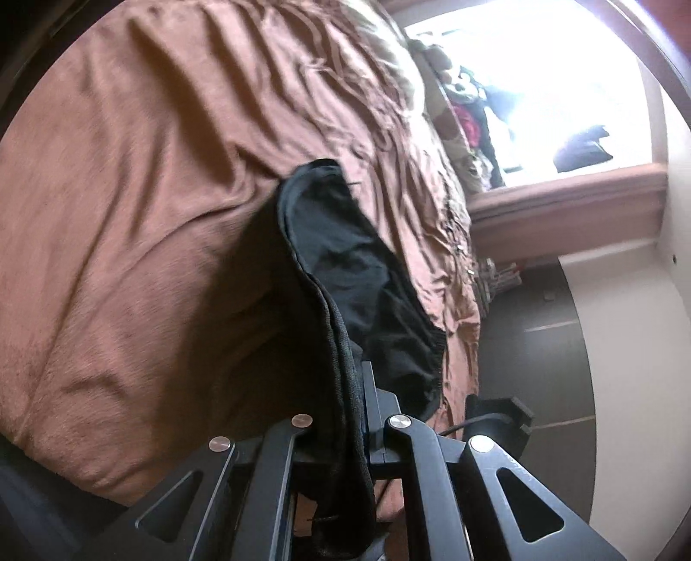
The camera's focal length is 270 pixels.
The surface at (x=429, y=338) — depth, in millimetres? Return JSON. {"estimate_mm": 360}
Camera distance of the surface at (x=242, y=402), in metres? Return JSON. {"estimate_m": 0.156}
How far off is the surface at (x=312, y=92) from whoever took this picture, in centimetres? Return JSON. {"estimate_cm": 31.3}
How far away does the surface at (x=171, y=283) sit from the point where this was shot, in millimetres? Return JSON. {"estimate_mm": 134}
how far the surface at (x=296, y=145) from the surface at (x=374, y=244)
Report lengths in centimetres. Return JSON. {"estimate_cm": 15.4}
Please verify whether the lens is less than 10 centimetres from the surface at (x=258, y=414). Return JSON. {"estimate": false}
